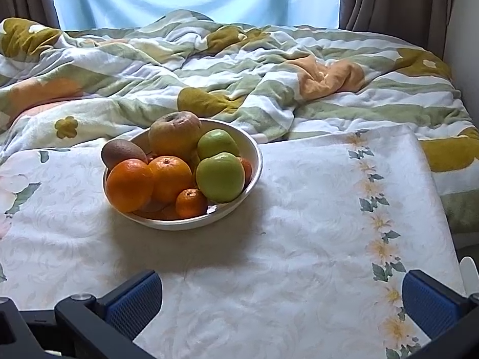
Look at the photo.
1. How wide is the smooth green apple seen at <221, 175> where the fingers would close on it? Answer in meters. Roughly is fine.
0.05 meters
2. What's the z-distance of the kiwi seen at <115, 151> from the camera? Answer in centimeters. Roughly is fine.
41 centimeters
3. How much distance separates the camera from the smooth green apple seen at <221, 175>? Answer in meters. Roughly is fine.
0.40 meters
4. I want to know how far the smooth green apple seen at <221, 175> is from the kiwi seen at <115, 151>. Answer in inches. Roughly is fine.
5 inches
